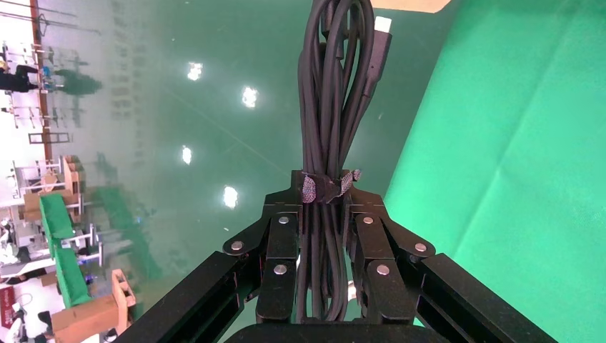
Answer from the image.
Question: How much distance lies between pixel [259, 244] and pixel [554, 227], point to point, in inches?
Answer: about 12.6 inches

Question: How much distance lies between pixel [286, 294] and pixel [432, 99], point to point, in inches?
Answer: about 13.6 inches

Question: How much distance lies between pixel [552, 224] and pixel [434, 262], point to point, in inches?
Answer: about 11.1 inches

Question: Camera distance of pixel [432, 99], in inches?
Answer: about 14.5 inches

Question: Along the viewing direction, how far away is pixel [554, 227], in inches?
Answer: about 11.7 inches

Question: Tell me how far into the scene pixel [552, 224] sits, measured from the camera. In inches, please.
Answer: about 11.7 inches

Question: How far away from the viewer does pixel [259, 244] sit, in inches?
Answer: about 4.4 inches

